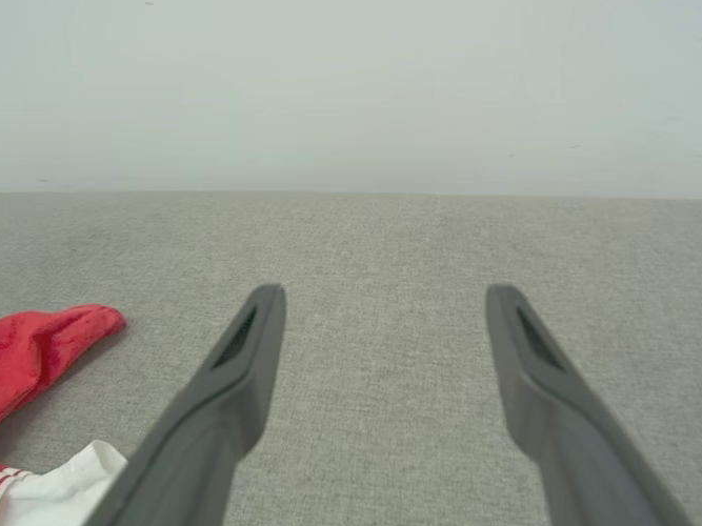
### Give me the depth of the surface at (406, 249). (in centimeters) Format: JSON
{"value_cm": 39.2}

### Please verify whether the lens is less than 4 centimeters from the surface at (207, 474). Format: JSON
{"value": false}

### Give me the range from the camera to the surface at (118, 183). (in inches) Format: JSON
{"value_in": 29.6}

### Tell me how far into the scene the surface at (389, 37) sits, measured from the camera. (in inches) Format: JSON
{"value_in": 21.8}

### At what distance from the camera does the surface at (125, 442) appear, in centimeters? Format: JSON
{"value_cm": 27.9}

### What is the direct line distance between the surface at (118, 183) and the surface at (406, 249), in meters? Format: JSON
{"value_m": 0.530}

